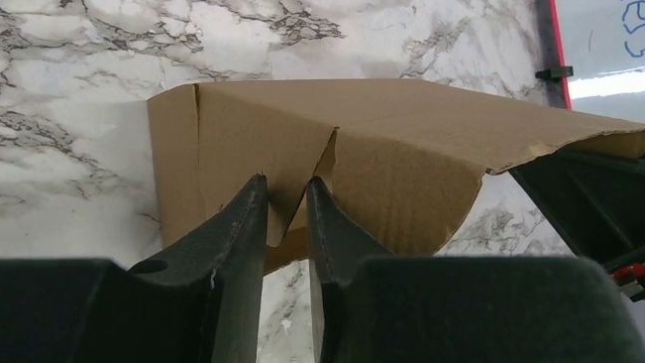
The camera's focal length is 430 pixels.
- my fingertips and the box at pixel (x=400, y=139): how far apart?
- 0.049 metres.
